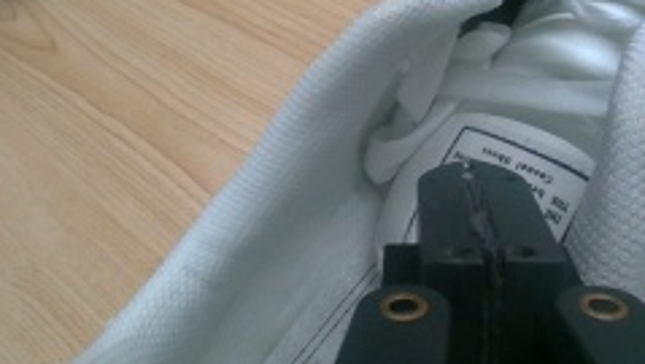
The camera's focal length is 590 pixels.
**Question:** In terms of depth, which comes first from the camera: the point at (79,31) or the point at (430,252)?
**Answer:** point at (430,252)

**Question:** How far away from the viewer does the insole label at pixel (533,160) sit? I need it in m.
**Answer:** 0.133

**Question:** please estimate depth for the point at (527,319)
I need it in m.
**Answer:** 0.077

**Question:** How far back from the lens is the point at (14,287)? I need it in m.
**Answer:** 0.221

